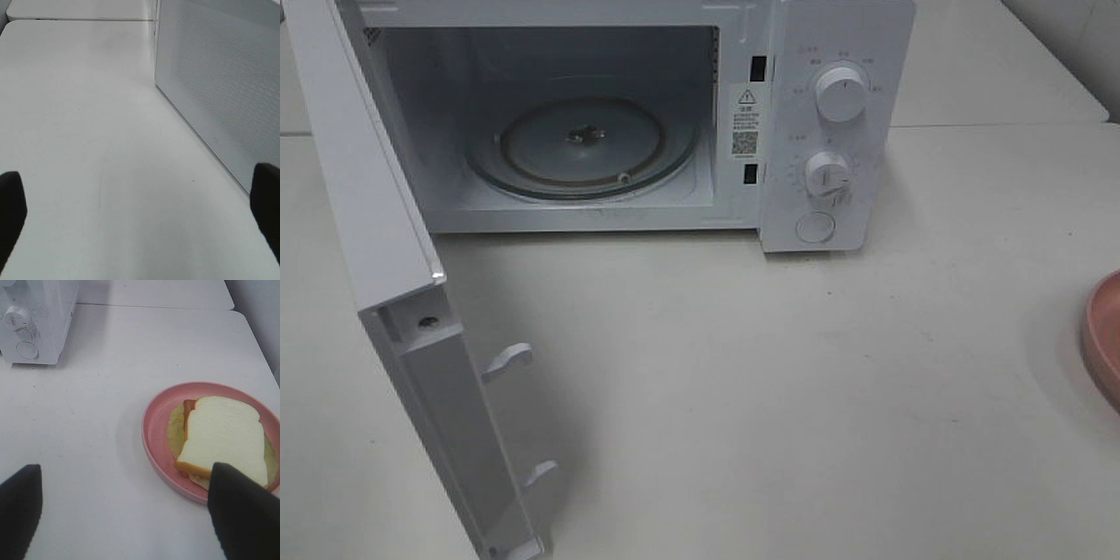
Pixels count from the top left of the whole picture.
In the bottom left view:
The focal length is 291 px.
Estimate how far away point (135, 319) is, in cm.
66.2
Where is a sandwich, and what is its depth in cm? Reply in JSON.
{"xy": [226, 435], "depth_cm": 38.8}
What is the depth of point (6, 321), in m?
0.439
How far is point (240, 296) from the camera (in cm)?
76.3
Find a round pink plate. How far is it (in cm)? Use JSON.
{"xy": [150, 446], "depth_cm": 42.3}
